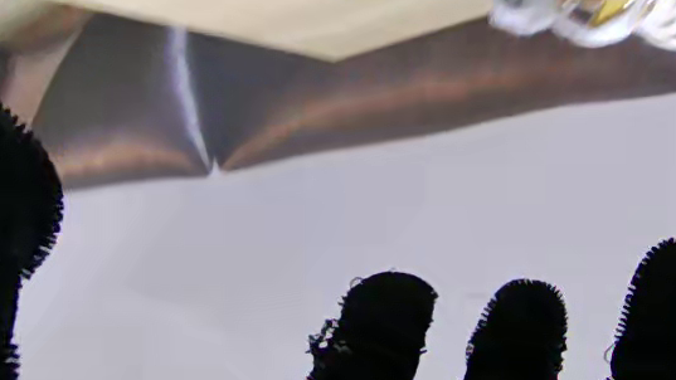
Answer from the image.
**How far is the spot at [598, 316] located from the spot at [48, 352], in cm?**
around 49.4 centimeters

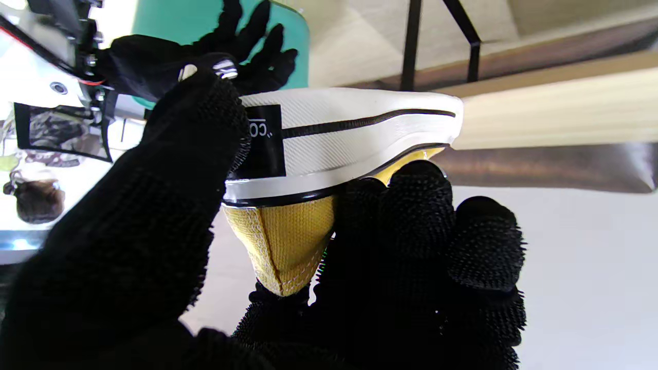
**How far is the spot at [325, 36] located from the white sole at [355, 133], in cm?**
around 43.8 centimeters

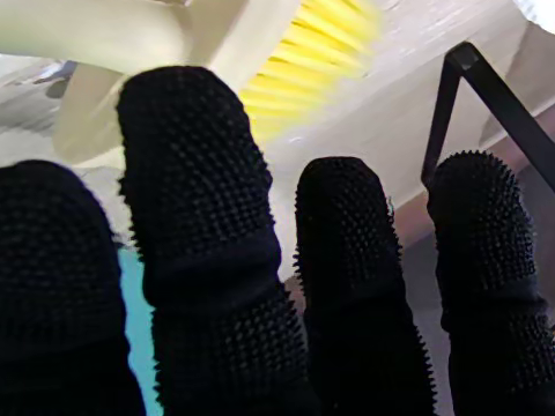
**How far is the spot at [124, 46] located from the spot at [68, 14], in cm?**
around 1.7 centimeters

